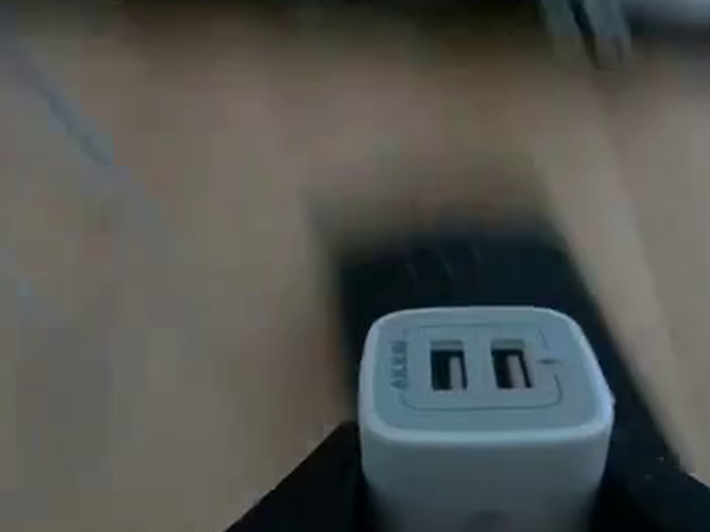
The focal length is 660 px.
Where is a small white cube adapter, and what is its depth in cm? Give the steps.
Location: (488, 468)
Opposite edges: (363, 475), (601, 475)
Size in pixels = 601 - 363 = 238 px
True size: about 2.9 cm
Distance from the camera = focal length * true size / size in pixels = 660 * 2.9 / 238 = 8.0 cm
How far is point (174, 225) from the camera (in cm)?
27.8
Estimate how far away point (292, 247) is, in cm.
27.8
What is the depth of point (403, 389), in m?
0.085
